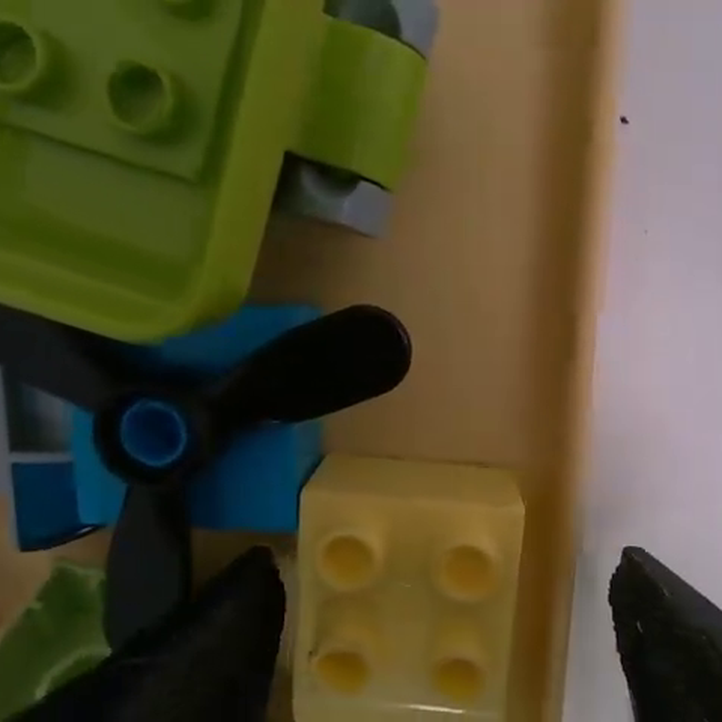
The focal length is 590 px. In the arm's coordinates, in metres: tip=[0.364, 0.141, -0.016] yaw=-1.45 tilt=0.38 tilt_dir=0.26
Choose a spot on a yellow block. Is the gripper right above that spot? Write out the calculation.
Yellow block: pixel (409, 588)
Where the gripper would land: (444, 579)
Error right in the picture ≈ -0.005 m
Error up in the picture ≈ 0.004 m
Picture right, in the arm's axes = (cos(yaw), sin(yaw)) = (cos(-1.45), sin(-1.45)) = (0.121, -0.993)
Picture up, in the arm's axes = (-sin(yaw), cos(yaw)) = (0.993, 0.121)
Move = error right * picture right + error up * picture up = -0.005 * (0.121, -0.993) + 0.004 * (0.993, 0.121) = (0.003, 0.005) m
Goal = tip + move = (0.364, 0.141) + (0.003, 0.005) = (0.367, 0.146) m
Distance to move = sqrt(0.003^2 + 0.005^2) = 0.006 m
Lined up (within 0.02 m)? 0.006 < 0.02, so yes
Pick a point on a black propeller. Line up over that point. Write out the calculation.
Black propeller: pixel (310, 366)
Where the gripper would land: (444, 579)
Error right in the picture ≈ -0.017 m
Error up in the picture ≈ 0.036 m
Picture right, in the arm's axes = (cos(yaw), sin(yaw)) = (cos(-1.45), sin(-1.45)) = (0.121, -0.993)
Picture up, in the arm's axes = (-sin(yaw), cos(yaw)) = (0.993, 0.121)
Move = error right * picture right + error up * picture up = -0.017 * (0.121, -0.993) + 0.036 * (0.993, 0.121) = (0.034, 0.021) m
Goal = tip + move = (0.364, 0.141) + (0.034, 0.021) = (0.398, 0.162) m
Distance to move = sqrt(0.034^2 + 0.021^2) = 0.040 m
Lined up before the move (within 0.02 m)? 0.040 >= 0.02, so no
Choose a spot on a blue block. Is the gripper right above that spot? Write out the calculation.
Blue block: pixel (256, 479)
Where the gripper would land: (444, 579)
Error right in the picture ≈ -0.026 m
Error up in the picture ≈ 0.019 m
Picture right, in the arm's axes = (cos(yaw), sin(yaw)) = (cos(-1.45), sin(-1.45)) = (0.121, -0.993)
Picture up, in the arm's axes = (-sin(yaw), cos(yaw)) = (0.993, 0.121)
Move = error right * picture right + error up * picture up = -0.026 * (0.121, -0.993) + 0.019 * (0.993, 0.121) = (0.016, 0.028) m
Goal = tip + move = (0.364, 0.141) + (0.016, 0.028) = (0.380, 0.169) m
Distance to move = sqrt(0.016^2 + 0.028^2) = 0.032 m
Lined up (within 0.02 m)? 0.032 >= 0.02, so no
